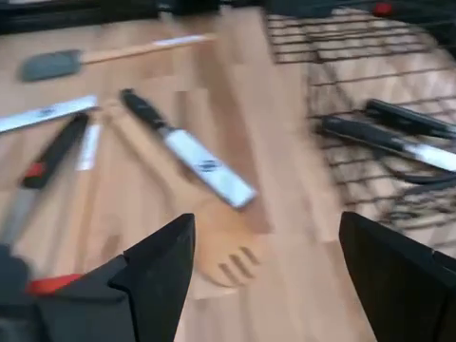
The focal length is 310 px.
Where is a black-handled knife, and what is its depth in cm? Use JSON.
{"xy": [42, 169], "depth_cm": 32.2}
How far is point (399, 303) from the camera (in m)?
0.073
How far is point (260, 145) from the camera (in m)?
0.360
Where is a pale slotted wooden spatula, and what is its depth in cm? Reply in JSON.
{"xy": [228, 243], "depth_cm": 28.8}
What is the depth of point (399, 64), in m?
0.446
